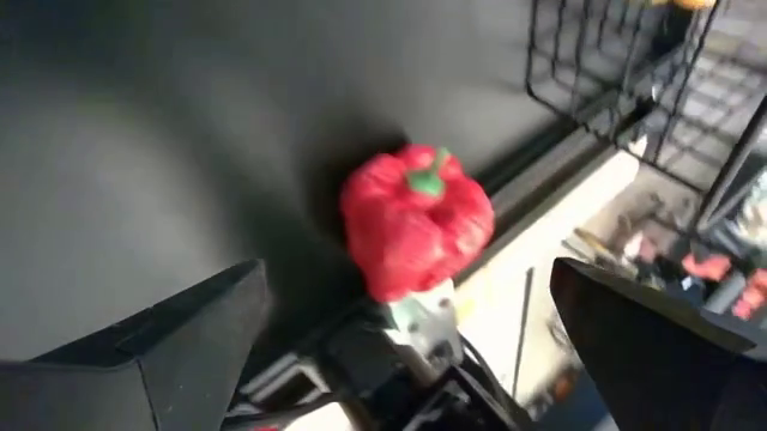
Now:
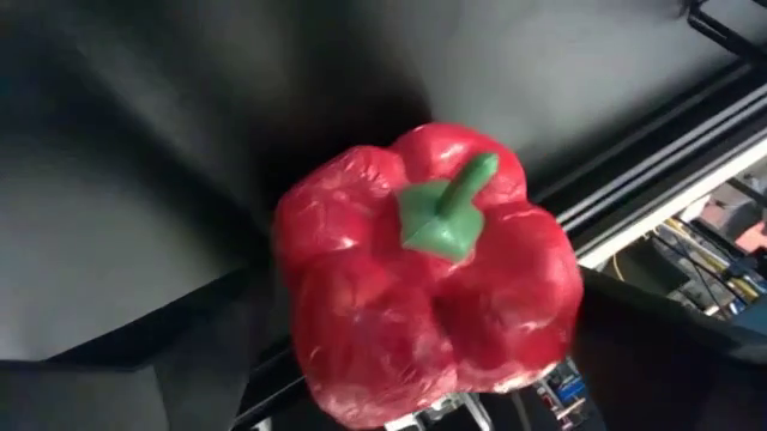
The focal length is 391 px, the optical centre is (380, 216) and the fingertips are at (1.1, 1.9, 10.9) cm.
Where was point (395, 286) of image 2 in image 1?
[410, 208]
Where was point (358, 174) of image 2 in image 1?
[383, 165]
